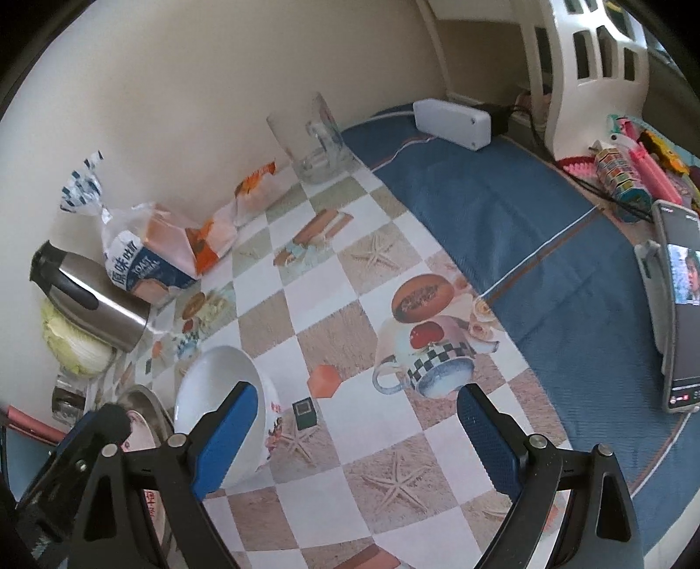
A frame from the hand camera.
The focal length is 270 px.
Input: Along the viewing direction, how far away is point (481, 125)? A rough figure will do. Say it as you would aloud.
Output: Twenty-four centimetres
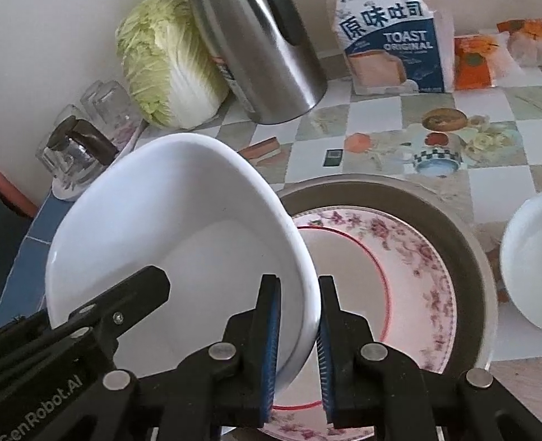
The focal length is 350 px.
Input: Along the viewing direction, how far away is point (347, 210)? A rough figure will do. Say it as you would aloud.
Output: Twenty-seven centimetres
